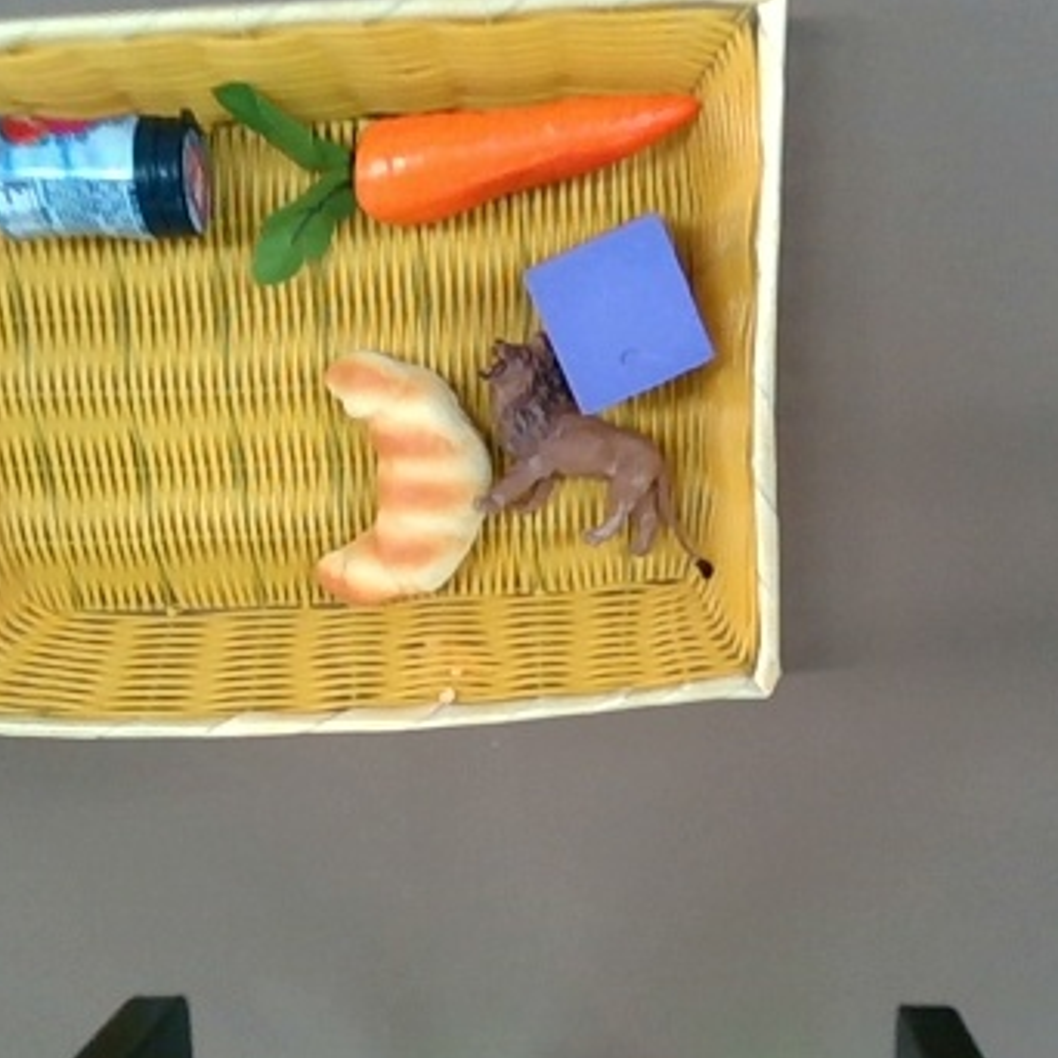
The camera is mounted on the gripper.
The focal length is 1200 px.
open gripper how much for the purple block?
Answer:
About 2.3 inches.
